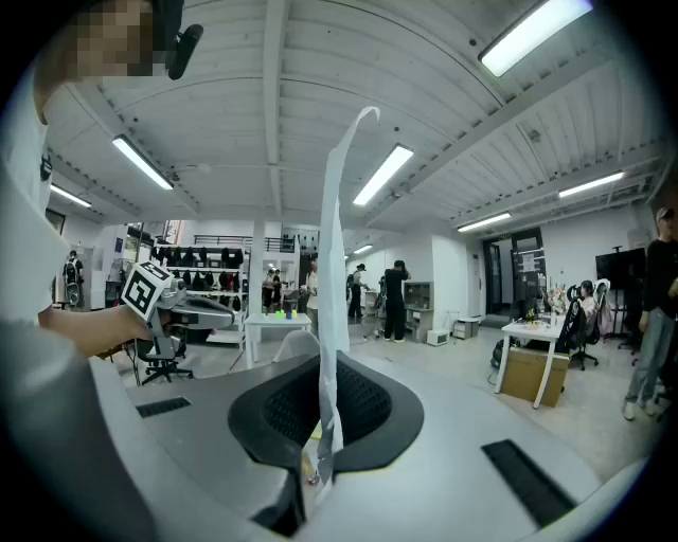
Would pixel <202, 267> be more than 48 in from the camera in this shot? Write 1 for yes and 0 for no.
1
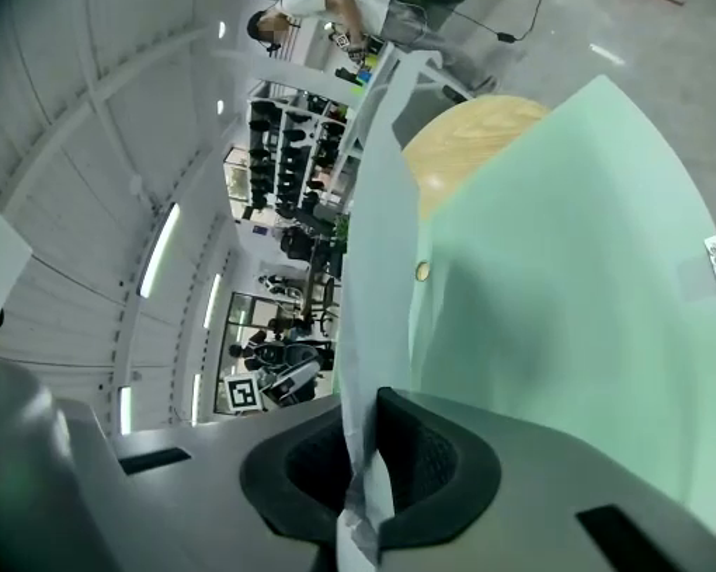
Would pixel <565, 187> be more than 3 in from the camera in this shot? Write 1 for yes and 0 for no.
1
